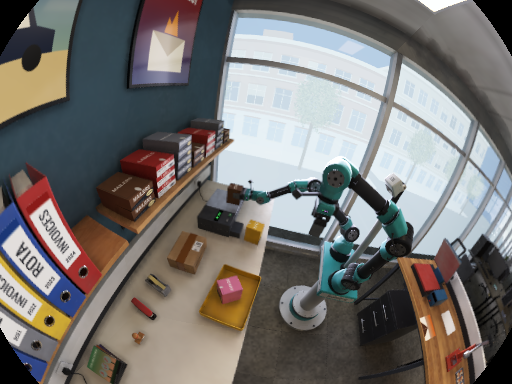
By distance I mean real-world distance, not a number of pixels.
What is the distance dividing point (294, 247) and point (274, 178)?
9850 millimetres

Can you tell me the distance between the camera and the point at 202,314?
637 millimetres

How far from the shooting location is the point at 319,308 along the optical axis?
1.413 meters

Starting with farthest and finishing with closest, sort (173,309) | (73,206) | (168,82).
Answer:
(168,82) > (173,309) > (73,206)

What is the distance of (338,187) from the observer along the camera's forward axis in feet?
1.461

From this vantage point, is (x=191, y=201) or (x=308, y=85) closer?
(x=191, y=201)

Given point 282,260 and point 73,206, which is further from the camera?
point 282,260

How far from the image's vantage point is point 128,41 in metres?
0.358

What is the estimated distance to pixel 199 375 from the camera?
40.8 cm

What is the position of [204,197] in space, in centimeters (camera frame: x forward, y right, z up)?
(145.7, -44.3, -4.7)

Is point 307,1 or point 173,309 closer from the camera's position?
point 173,309

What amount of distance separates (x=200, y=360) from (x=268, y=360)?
1.012 metres

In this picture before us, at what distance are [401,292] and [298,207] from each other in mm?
8373

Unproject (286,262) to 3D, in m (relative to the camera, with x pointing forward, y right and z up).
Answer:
(2.050, 0.383, -0.886)

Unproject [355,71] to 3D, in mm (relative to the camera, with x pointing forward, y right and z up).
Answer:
(11467, 9114, 11037)

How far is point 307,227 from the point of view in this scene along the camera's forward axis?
319.28 inches

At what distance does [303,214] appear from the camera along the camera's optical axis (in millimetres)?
8940

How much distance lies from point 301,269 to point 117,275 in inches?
76.63

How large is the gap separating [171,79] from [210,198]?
91.1cm

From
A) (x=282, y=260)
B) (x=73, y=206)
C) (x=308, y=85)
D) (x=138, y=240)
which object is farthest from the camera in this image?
(x=308, y=85)

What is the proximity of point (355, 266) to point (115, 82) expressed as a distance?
4.712ft

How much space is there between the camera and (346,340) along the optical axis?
3.874 ft

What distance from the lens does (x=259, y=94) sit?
14508 mm
